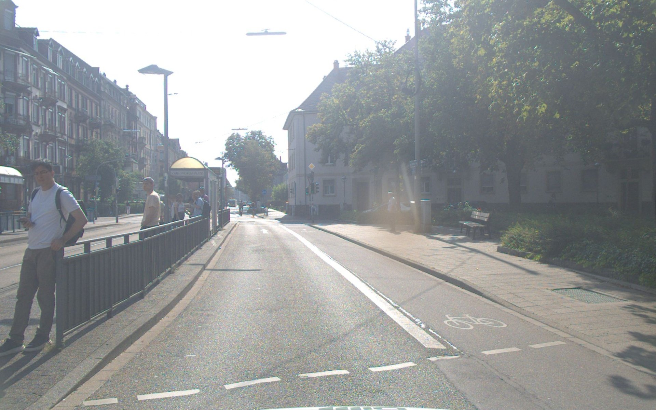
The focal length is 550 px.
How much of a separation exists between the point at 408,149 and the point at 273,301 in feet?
70.1

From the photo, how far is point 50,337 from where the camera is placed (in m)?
5.37

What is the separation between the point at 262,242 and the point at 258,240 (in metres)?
0.99

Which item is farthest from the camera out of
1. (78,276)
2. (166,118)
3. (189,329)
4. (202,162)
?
(202,162)

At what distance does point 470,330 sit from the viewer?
6.99 meters

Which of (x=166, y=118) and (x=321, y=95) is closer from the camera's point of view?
(x=166, y=118)

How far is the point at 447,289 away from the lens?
10006mm

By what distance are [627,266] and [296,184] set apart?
4827 cm

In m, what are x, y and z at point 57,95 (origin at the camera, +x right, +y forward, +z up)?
(-30.92, 61.90, 11.34)

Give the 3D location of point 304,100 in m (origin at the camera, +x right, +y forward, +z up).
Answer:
(-3.08, 58.20, 10.19)

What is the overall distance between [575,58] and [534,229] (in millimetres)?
4359

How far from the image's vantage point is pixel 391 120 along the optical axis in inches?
1264

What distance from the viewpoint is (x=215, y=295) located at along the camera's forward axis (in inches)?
362

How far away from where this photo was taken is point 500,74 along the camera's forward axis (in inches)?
399

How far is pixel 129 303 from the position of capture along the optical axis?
24.6 feet

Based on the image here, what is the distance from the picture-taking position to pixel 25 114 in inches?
2086

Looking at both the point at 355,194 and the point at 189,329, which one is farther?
the point at 355,194

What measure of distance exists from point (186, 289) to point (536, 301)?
5.62m

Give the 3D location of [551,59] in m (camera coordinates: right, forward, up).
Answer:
(3.73, 9.41, 2.31)

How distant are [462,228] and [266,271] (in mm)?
14429

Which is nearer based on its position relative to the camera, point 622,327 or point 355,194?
point 622,327

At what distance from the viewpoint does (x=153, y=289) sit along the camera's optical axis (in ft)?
28.9

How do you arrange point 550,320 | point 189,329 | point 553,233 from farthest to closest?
point 553,233, point 550,320, point 189,329
